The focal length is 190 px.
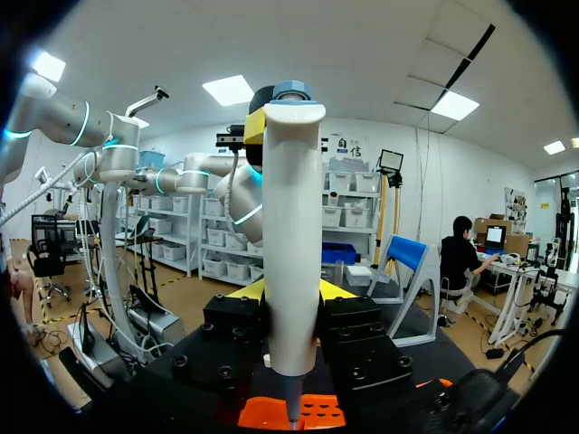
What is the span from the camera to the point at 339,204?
7.820 feet

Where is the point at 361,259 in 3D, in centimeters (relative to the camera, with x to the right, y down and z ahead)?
(84.1, 59.9, 220.6)

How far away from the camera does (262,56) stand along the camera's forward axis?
145.0 centimetres

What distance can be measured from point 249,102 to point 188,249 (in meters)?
2.345

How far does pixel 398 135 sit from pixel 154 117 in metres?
4.297

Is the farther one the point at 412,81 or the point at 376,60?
the point at 412,81

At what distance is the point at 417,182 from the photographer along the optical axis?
246.8 cm

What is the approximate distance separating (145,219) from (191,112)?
6.974 feet

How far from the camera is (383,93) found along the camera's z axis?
185.4 centimetres

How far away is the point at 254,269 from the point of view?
2325 mm

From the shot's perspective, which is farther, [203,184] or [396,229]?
[396,229]

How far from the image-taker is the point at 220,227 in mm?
2912

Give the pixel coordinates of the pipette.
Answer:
[291, 227]

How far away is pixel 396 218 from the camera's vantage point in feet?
6.996

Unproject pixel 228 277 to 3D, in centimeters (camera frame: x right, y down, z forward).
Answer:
(-90.0, 91.0, 243.3)

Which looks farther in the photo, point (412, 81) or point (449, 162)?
point (449, 162)

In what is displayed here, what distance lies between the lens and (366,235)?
2.599m

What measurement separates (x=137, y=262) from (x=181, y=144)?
245.0cm
